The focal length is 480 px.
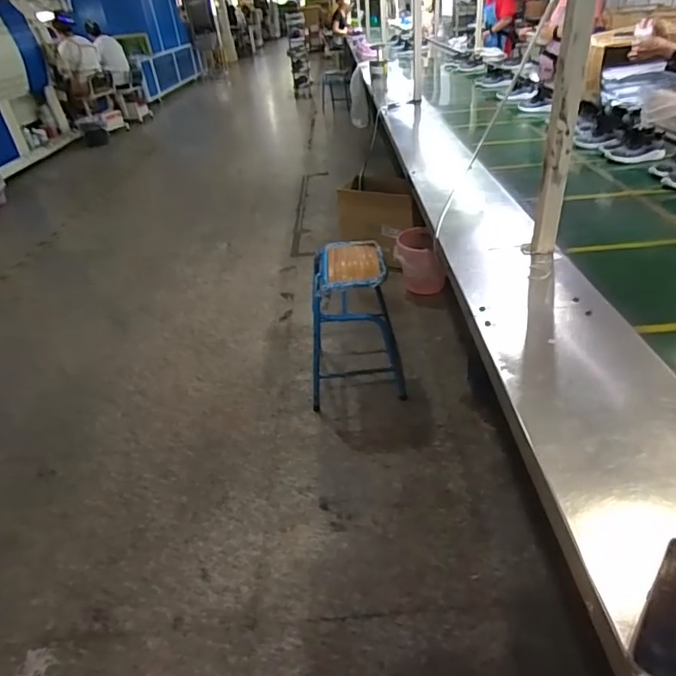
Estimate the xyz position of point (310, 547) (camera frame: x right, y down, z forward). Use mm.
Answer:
(-72, 566, 1316)

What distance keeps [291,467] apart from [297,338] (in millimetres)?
587

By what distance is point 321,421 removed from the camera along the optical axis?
1.628 meters

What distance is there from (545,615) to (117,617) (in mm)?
1023

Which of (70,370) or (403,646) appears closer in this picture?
(403,646)

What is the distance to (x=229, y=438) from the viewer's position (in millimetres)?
1583

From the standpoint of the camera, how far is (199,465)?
5.026 feet

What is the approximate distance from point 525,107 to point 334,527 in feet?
6.097

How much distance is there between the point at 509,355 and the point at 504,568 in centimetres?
68.0

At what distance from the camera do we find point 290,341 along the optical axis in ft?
6.322

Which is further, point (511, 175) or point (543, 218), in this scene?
point (511, 175)

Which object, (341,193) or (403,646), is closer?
(403,646)

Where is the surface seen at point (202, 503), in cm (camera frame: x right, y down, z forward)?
(-39.5, 48.7, 144.3)

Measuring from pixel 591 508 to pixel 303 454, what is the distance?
105.4cm

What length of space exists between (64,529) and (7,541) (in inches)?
6.11

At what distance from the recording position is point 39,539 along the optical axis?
144.9 centimetres

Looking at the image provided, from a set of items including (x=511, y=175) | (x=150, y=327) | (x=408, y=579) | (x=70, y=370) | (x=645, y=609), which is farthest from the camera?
(x=150, y=327)

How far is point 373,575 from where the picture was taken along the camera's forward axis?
4.029ft

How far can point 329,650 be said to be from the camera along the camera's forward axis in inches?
43.16

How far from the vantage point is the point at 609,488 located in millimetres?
594

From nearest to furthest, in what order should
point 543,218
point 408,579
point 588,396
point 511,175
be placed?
point 588,396 < point 543,218 < point 408,579 < point 511,175

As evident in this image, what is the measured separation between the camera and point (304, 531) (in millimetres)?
1352

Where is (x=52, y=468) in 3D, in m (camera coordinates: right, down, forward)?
(-0.932, 0.426, 1.620)
